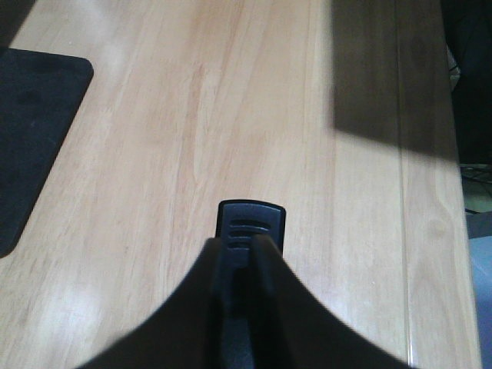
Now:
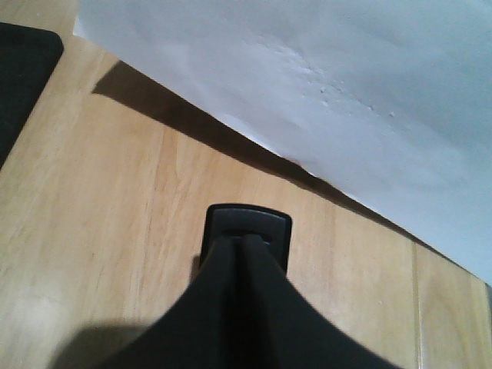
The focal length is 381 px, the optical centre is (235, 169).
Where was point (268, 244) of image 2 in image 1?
[268, 230]
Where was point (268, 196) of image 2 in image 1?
[274, 194]
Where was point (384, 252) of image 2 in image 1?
[377, 240]
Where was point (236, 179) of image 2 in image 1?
[246, 180]
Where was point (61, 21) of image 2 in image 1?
[91, 48]
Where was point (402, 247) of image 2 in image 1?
[393, 235]
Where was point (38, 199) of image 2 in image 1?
[79, 202]
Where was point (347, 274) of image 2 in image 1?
[344, 260]
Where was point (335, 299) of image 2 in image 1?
[334, 281]
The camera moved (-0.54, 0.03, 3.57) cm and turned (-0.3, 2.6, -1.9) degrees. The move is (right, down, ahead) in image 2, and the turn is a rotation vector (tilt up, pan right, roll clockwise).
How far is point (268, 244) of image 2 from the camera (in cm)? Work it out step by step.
Same point in image 1: (268, 230)
Lens distortion: small
With the camera's turn undone = (268, 230) rotated by (0.3, -2.6, 1.9) degrees = (249, 229)
Disparity in x = 249 - 268 = -19 px
Pixels from centre = 249 - 235 = 14 px
Depth = (focal length * move right - pixels from centre * move ahead) / disparity = (381 * (-0.54) - 14 * 3.57) / (-19) = (-205.74 - 49.98) / (-19) = -255.72 / (-19) = 13.5 cm
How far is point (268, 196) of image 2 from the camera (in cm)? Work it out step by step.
Same point in image 1: (274, 194)
Lens distortion: small
With the camera's turn undone = (274, 194) rotated by (0.3, -2.6, 1.9) degrees = (256, 193)
Disparity in x = 256 - 268 = -12 px
Pixels from centre = 256 - 235 = 21 px
Depth = (focal length * move right - pixels from centre * move ahead) / disparity = (381 * (-0.54) - 21 * 3.57) / (-12) = (-205.74 - 74.97) / (-12) = -280.71 / (-12) = 23.4 cm
